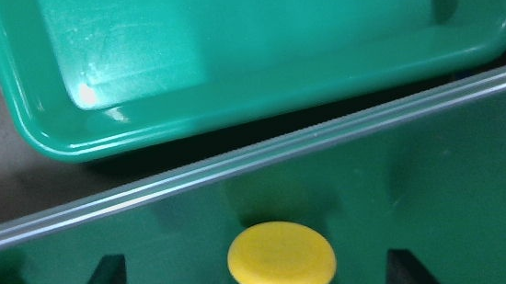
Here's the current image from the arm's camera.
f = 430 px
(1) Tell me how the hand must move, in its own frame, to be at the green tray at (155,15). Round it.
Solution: 0.05 m to the left / 0.10 m up / 0.07 m forward
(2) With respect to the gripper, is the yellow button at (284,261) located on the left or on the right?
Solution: Right
